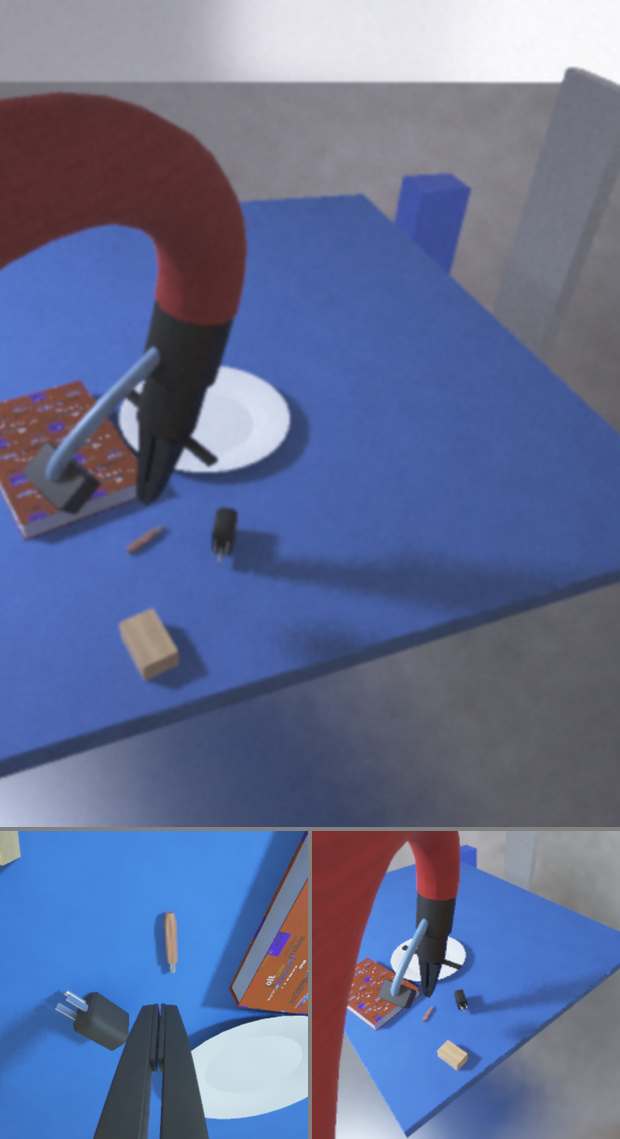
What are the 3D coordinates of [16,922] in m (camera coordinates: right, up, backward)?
(-0.091, 0.042, -0.165)

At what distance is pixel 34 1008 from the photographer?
0.21 metres

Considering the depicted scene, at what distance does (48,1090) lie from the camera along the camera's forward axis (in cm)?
29.6

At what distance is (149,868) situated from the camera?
14.6 centimetres

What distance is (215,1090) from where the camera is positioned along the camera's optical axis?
12.41 inches

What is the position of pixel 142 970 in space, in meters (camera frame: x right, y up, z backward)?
(-0.009, 0.012, -0.194)

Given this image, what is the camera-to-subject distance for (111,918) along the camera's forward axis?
0.17 metres

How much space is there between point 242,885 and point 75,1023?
0.16 meters

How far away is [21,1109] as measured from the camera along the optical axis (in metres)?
0.32

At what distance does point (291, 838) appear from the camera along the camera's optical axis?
13.7cm

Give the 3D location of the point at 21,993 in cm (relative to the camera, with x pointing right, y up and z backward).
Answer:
(-10.8, -0.7, -20.3)

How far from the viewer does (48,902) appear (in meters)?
0.16

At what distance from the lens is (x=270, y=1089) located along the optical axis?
1.050 feet
